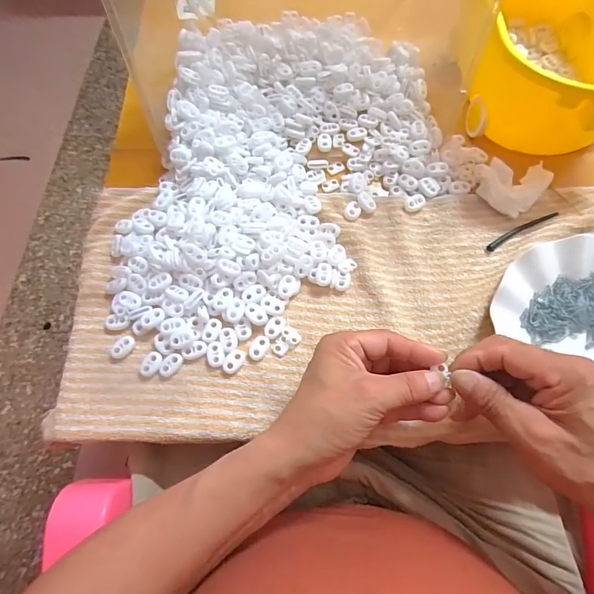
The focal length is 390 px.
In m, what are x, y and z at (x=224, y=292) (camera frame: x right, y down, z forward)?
(-0.066, -0.004, 0.358)

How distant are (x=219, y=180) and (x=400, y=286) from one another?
20.6 cm

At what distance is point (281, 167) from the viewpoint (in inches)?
15.66

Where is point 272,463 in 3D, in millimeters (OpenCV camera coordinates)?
(-15, 105, 247)

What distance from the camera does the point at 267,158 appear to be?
40.3 cm

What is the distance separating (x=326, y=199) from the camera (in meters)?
0.40

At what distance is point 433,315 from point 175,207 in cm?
27.0

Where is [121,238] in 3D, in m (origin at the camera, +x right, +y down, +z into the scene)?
(-0.171, -0.057, 0.382)

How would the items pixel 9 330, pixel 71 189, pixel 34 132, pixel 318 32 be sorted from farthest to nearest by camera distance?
pixel 34 132
pixel 71 189
pixel 9 330
pixel 318 32

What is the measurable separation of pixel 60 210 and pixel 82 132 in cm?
27.4

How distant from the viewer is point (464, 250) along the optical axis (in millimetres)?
385

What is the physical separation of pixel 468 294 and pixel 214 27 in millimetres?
390

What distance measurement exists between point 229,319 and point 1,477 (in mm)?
750

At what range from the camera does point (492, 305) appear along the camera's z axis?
346 mm

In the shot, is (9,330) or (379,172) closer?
(379,172)

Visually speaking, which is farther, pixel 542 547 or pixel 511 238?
pixel 511 238

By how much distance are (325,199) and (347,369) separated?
0.638 feet

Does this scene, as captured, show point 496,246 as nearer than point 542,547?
No

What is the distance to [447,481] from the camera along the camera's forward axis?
364mm

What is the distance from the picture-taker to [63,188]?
40.47 inches

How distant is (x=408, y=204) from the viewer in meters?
0.39

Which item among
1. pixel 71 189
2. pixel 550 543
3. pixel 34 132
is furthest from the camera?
pixel 34 132

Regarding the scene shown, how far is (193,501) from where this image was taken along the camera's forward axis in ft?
0.80
